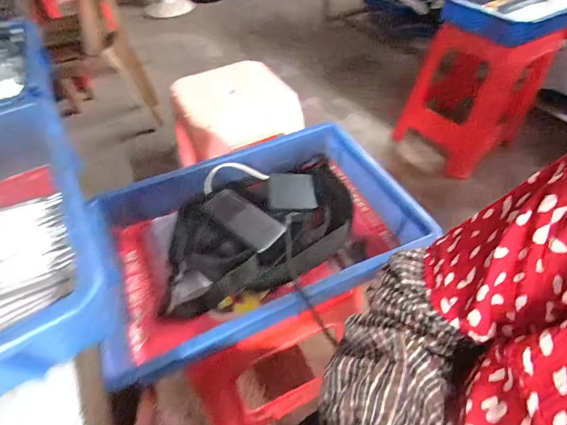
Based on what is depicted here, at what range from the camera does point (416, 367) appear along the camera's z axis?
0.245 meters

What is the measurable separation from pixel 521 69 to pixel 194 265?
1.269 meters

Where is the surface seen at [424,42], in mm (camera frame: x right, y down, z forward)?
(805, -973, 1841)

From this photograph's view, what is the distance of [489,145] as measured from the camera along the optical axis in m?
1.280

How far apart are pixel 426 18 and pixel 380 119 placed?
104.5 centimetres

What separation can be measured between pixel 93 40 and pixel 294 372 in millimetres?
1345

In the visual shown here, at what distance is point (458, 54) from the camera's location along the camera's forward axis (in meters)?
1.155

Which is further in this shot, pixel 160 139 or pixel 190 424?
pixel 160 139

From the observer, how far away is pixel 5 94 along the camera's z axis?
0.384 metres

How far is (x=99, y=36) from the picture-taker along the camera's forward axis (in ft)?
3.975

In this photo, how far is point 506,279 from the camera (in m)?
0.205

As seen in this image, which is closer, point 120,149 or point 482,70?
point 482,70

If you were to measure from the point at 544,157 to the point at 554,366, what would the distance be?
1.275 metres

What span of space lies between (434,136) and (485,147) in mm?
196

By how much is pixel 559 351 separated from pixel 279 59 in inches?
82.72

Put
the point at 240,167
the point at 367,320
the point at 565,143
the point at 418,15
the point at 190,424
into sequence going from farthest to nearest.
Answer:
the point at 418,15 > the point at 565,143 > the point at 190,424 > the point at 240,167 > the point at 367,320

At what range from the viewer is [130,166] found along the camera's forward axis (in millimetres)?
1425

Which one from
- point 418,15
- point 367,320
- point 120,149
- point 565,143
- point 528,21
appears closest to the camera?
point 367,320

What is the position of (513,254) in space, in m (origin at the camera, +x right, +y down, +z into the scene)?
(0.142, 0.026, 0.198)

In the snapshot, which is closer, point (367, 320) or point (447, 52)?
point (367, 320)

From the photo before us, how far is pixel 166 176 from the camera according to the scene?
51.4 cm

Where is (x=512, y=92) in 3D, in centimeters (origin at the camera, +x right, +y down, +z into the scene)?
(82.4, -43.2, 115.8)

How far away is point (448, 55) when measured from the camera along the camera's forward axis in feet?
3.846
